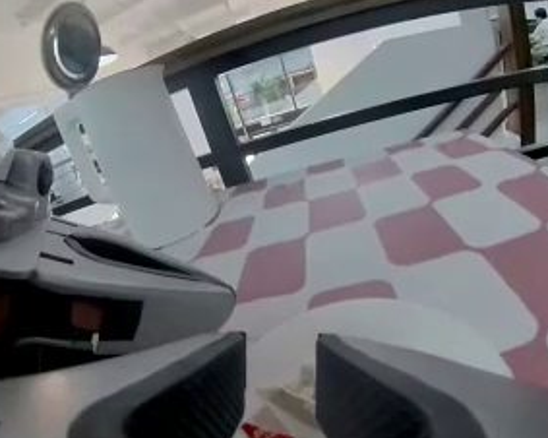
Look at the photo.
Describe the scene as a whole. A gripper with dark ribbed fingers hangs over a round plate on a checked tabletop. A tall white vessel with a handle and a shiny round top stands to the left, near a grey piece of machinery. Dark railings and a bright interior with a sloping white wall are behind the table.
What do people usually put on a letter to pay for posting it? A postage stamp
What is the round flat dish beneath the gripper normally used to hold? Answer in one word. Food
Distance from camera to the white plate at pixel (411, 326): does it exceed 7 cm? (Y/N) Y
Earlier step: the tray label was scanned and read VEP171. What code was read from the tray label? VEP171
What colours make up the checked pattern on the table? Pinkish red and white
